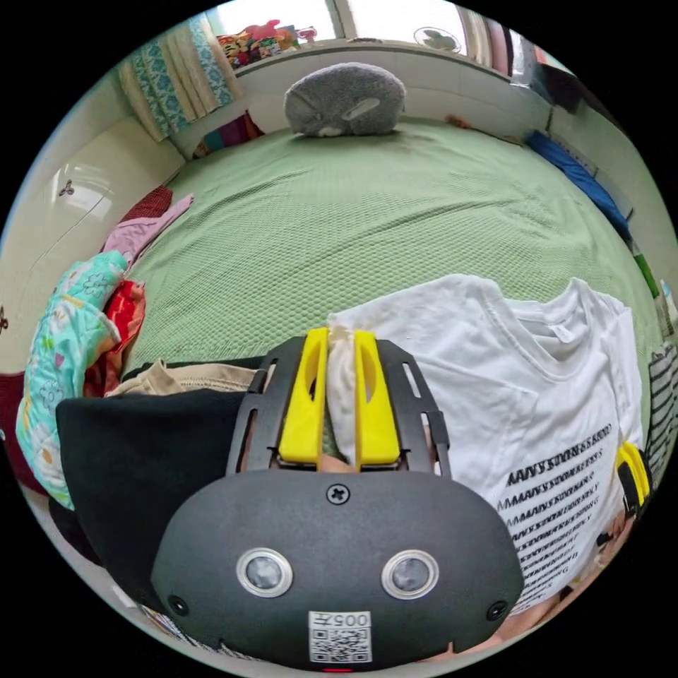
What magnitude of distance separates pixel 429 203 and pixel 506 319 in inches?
11.18

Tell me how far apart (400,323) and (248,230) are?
15.18 inches

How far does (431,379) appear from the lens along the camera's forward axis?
196 millimetres

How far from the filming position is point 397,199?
13.25 inches

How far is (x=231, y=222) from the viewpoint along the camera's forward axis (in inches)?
15.96

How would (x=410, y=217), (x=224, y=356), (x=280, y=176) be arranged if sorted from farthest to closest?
(x=280, y=176) > (x=410, y=217) > (x=224, y=356)

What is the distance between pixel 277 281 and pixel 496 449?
377 mm

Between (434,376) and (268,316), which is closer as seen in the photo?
(434,376)

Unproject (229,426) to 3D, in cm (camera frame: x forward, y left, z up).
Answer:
(11.7, 7.8, -5.8)

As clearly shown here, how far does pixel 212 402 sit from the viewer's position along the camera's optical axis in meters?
0.118

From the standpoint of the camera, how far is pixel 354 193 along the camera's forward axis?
360mm

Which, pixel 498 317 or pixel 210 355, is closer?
pixel 498 317

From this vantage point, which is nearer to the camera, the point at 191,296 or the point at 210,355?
the point at 210,355

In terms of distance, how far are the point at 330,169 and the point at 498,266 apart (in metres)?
0.506

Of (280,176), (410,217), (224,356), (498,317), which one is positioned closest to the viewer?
(498,317)

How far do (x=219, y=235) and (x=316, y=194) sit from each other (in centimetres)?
25.8

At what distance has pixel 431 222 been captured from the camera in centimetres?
30.0

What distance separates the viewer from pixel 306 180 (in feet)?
1.382

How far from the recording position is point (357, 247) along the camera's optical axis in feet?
0.950

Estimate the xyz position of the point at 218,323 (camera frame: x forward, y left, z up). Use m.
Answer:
(0.284, 0.201, 0.031)

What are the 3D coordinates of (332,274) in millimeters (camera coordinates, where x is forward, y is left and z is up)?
(276, 14, 99)

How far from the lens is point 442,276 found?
25.4 centimetres

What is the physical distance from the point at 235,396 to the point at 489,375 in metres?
0.255
